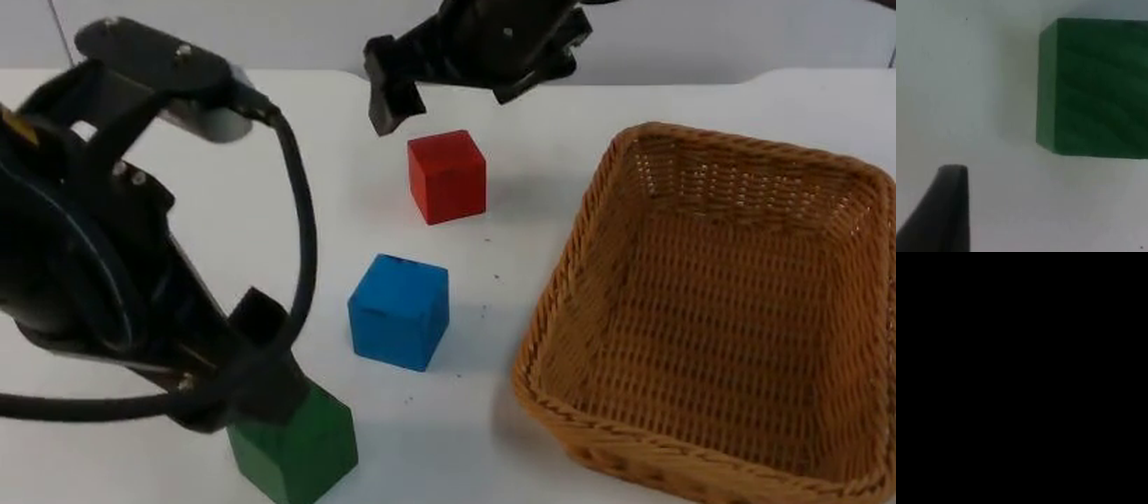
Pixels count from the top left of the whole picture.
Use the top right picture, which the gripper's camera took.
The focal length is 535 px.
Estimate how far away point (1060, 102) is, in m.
0.192
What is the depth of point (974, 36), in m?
0.244
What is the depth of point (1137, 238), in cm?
23.5
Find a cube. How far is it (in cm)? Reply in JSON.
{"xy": [1117, 88], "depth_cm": 19.2}
